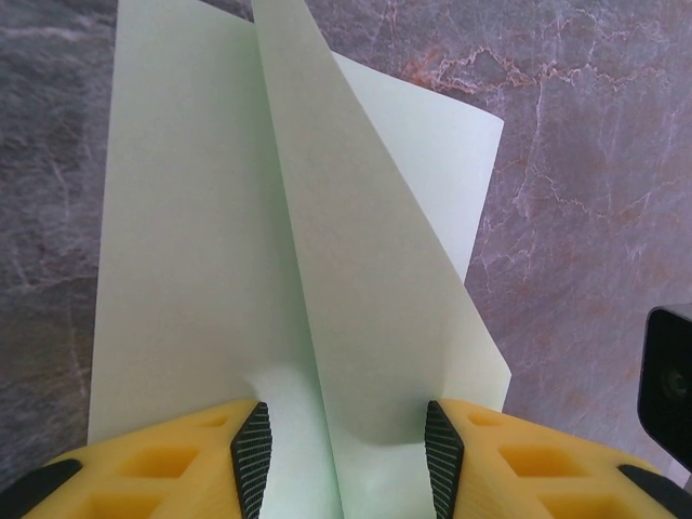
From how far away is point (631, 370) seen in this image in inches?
11.42

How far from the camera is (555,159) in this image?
0.505 ft

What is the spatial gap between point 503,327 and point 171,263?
0.124m

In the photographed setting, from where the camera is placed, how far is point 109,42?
0.061 meters

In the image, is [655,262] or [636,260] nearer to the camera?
[636,260]

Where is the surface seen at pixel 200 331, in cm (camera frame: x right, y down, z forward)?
(-2.6, 1.3, 8.0)

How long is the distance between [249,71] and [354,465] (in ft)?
0.313

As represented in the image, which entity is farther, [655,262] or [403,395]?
[655,262]

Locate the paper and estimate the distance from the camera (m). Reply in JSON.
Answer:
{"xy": [195, 237], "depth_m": 0.075}

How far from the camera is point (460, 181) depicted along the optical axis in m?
0.121

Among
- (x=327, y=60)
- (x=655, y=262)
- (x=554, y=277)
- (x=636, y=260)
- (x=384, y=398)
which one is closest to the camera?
(x=327, y=60)

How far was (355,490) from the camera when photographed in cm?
11.2

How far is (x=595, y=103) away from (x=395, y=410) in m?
0.145

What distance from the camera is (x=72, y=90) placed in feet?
0.196

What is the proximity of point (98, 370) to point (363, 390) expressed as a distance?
56 millimetres

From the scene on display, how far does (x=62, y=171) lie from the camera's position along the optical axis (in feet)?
0.200

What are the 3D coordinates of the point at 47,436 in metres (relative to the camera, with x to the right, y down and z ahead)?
(-0.047, 0.028, 0.067)

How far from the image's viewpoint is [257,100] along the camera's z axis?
77 millimetres
